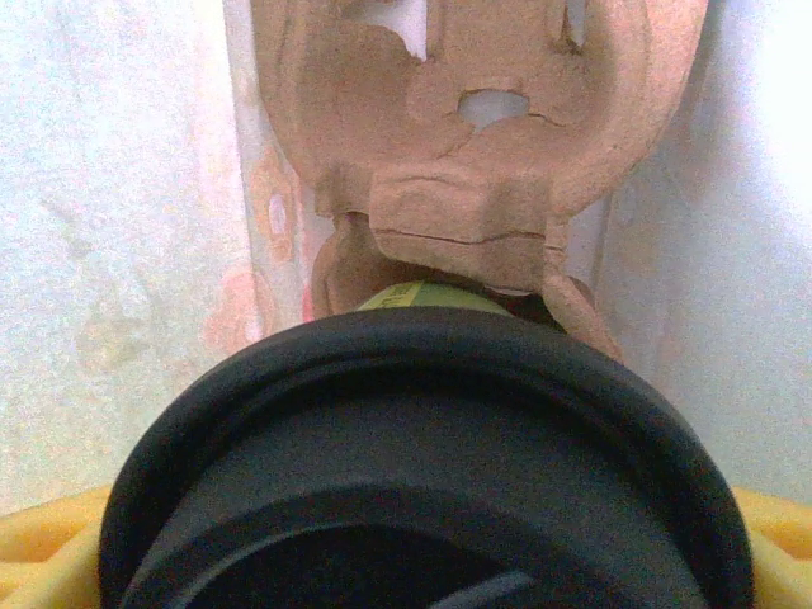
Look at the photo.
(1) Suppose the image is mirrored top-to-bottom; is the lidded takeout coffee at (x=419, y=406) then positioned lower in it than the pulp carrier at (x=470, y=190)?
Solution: no
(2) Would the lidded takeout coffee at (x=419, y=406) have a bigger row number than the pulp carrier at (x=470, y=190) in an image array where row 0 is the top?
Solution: yes
